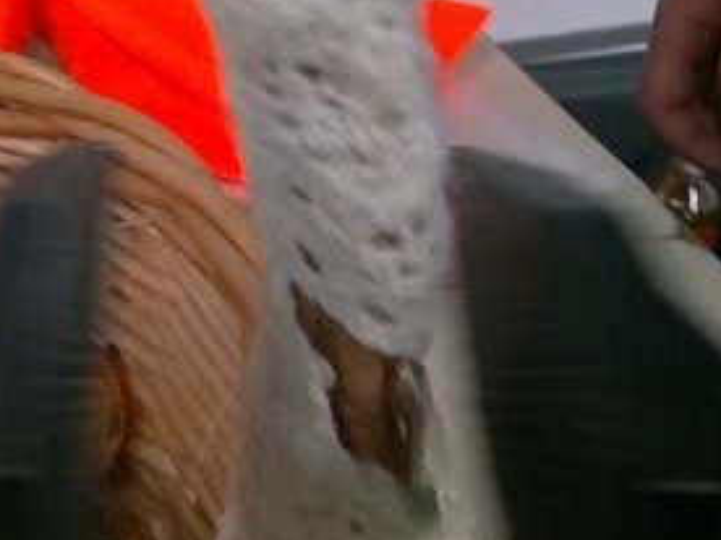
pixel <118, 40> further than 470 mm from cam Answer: no
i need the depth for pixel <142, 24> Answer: 348 mm
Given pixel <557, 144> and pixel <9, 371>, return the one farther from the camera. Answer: pixel <557, 144>
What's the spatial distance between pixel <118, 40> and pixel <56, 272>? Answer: 287 mm
